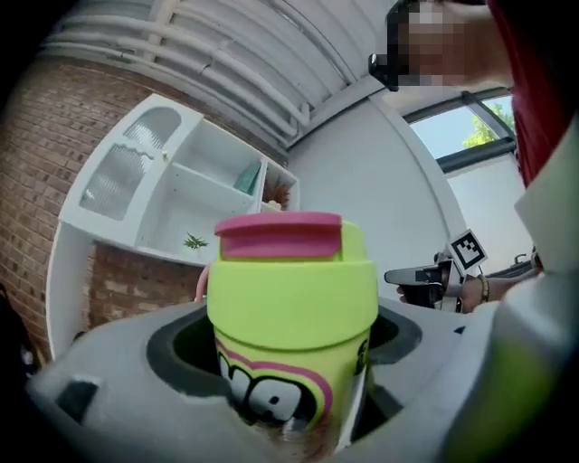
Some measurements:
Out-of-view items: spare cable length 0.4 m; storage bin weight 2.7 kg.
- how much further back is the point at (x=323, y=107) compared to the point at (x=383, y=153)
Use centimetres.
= 38.3
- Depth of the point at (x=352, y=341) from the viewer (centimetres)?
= 5.2
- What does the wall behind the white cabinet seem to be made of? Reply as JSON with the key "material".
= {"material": "brick"}
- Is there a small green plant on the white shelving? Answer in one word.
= Yes
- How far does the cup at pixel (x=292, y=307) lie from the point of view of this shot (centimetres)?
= 4.8
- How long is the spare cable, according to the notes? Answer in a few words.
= 0.4 m
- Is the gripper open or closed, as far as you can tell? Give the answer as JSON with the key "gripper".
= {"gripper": "open"}
